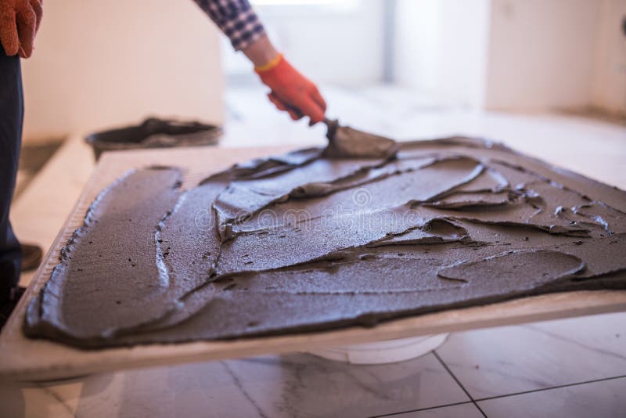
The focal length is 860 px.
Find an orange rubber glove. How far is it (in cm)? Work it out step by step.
Location: (292, 91)
Opposite edges: (264, 66), (322, 120)
Apparent size = sqrt((322 - 264)^2 + (120 - 66)^2) = 79 px
Actual size: about 16.7 cm
Depth = focal length * actual size / apparent size = 860 * 16.7 / 79 = 181.8 cm
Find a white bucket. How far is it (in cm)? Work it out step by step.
Location: (384, 351)
Opposite edges: (309, 352), (444, 341)
Apparent size = sqrt((444 - 309)^2 + (352 - 341)^2) = 135 px
Actual size: about 24.1 cm
Depth = focal length * actual size / apparent size = 860 * 24.1 / 135 = 153.5 cm
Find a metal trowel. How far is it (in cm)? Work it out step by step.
Location: (354, 142)
Opposite edges: (287, 107), (395, 154)
Apparent size = sqrt((395 - 287)^2 + (154 - 107)^2) = 118 px
Actual size: about 25.5 cm
Depth = focal length * actual size / apparent size = 860 * 25.5 / 118 = 185.8 cm
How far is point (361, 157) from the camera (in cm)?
185.1
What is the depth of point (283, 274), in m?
1.32
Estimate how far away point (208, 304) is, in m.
1.25
